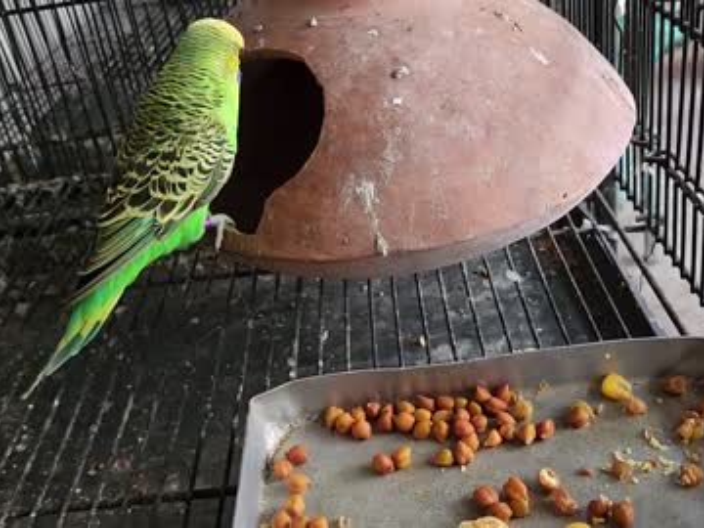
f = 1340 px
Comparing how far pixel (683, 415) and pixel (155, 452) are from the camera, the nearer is pixel (683, 415).
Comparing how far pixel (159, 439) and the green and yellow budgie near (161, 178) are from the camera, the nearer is the green and yellow budgie near (161, 178).
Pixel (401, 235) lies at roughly 53.1 cm from the camera.
